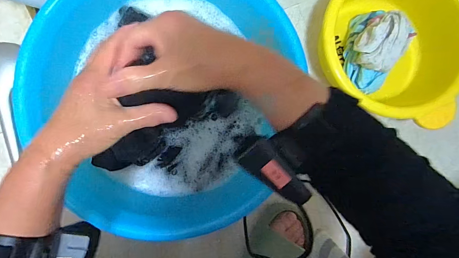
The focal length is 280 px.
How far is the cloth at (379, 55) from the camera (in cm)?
50.2
